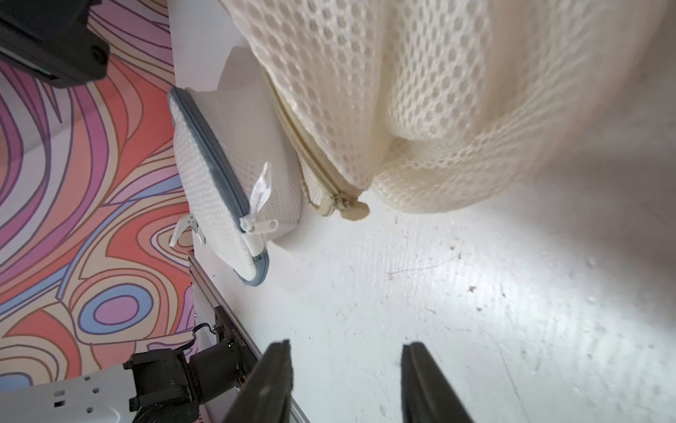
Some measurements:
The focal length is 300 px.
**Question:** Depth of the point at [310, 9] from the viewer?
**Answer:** 75 mm.

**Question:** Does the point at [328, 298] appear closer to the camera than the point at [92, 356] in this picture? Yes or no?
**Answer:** Yes.

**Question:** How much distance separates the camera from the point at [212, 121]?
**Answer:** 186 mm.

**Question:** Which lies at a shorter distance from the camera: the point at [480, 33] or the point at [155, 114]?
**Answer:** The point at [480, 33].

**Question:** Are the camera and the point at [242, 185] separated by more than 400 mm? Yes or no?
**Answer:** No.

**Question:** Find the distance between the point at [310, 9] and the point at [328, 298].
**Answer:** 214 mm.

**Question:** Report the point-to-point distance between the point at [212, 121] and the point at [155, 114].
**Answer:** 492 mm.

